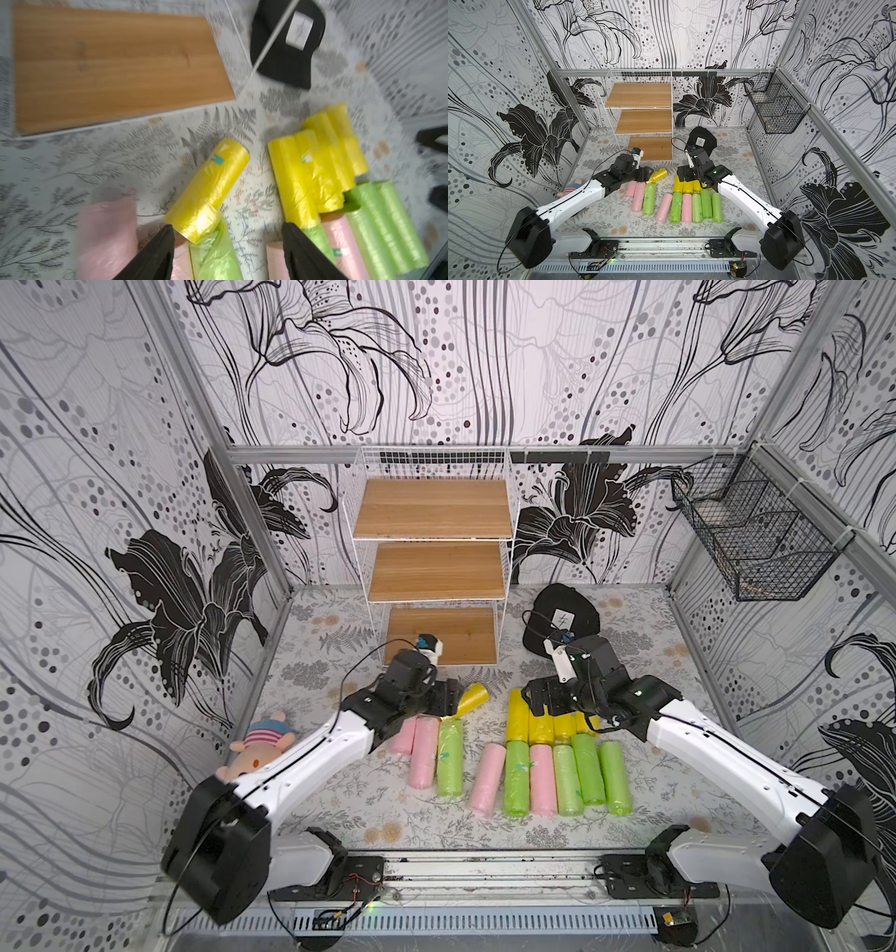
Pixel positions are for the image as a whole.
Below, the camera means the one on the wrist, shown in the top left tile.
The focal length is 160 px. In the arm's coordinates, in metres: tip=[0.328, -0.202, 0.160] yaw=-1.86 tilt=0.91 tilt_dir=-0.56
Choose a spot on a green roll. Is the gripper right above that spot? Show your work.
Green roll: pixel (212, 254)
Spot straight below the gripper: (200, 221)
Error right in the picture ≈ 0.016 m
Error up in the picture ≈ -0.031 m
Picture right, in the arm's axes = (cos(yaw), sin(yaw)) = (cos(-1.86), sin(-1.86)) = (-0.285, -0.958)
Picture up, in the arm's axes = (-sin(yaw), cos(yaw)) = (0.958, -0.285)
Move = error right · picture right + error up · picture up = 0.016 · (-0.285, -0.958) + (-0.031) · (0.958, -0.285) = (-0.034, -0.006) m
New position = tip + move = (0.328, -0.202) + (-0.034, -0.006) = (0.294, -0.208) m
Length of the move = √((-0.034)² + (-0.006)²) = 0.035 m
Lined up (within 0.02 m)? 0.035 ≥ 0.02, so no
